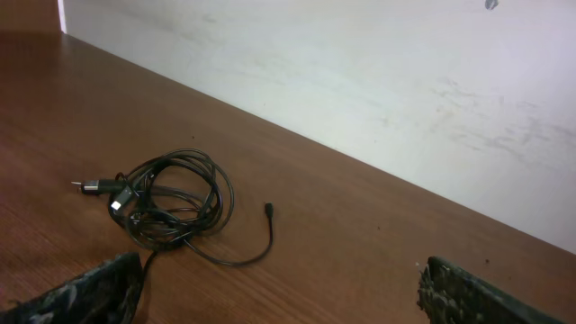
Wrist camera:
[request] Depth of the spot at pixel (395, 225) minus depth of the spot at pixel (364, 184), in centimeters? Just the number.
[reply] -9
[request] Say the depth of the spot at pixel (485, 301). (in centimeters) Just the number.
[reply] 7
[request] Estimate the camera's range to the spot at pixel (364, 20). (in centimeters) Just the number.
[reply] 54
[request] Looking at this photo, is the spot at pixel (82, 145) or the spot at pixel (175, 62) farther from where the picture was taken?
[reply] spot at pixel (175, 62)
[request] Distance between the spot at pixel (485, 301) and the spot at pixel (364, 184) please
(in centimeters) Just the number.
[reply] 49
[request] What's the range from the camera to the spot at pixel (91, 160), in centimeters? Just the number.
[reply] 40
